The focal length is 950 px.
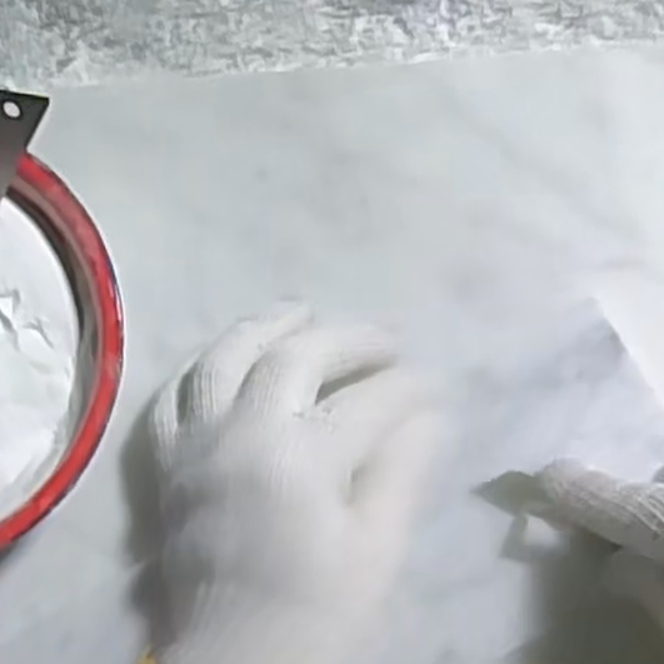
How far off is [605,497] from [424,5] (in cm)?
22.1

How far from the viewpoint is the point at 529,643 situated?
1.142 feet

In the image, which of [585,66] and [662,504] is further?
[585,66]

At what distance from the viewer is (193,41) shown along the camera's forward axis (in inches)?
16.66

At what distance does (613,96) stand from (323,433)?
0.610 feet

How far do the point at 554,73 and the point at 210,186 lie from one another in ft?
0.47

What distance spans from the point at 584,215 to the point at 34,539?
0.26m

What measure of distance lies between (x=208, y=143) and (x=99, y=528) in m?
0.16

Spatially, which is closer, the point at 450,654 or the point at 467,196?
the point at 450,654

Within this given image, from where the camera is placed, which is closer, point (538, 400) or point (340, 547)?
point (340, 547)

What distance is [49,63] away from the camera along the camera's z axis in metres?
0.43

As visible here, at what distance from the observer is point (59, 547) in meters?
0.37

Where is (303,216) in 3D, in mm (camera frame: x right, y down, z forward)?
(-12, -45, 391)

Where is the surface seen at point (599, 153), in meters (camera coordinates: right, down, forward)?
(0.106, -0.069, 0.392)

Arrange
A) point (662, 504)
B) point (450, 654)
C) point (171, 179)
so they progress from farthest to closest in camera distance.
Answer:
point (171, 179) → point (450, 654) → point (662, 504)

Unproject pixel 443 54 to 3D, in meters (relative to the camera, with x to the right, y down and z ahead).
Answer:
(0.046, -0.113, 0.415)

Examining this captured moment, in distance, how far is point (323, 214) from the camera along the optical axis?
39.2 centimetres

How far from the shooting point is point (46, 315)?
1.193 ft

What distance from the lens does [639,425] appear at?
358 mm

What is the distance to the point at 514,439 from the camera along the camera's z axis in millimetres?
359

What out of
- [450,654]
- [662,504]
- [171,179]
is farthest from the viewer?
[171,179]

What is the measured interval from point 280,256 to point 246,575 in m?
0.14

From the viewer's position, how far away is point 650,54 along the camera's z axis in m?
0.40
